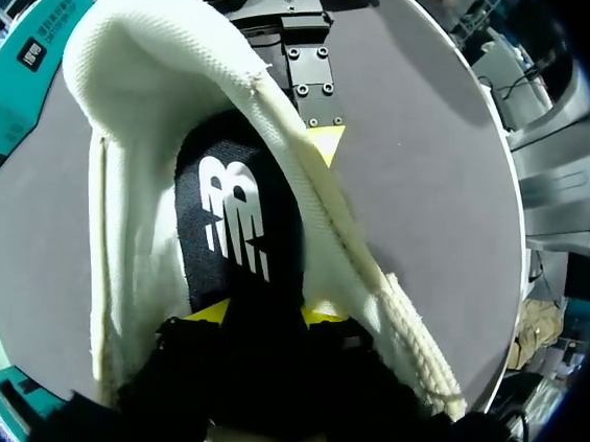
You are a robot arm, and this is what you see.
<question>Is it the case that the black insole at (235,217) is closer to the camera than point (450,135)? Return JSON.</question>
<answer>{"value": true}</answer>
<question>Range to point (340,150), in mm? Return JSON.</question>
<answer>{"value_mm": 148}</answer>
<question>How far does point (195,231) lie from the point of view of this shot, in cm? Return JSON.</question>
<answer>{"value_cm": 10.2}</answer>
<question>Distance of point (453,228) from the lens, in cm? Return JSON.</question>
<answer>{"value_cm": 15.6}</answer>
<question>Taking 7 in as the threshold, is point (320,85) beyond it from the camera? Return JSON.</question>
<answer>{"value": false}</answer>
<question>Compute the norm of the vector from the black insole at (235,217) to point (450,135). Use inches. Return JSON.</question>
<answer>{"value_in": 8.2}</answer>
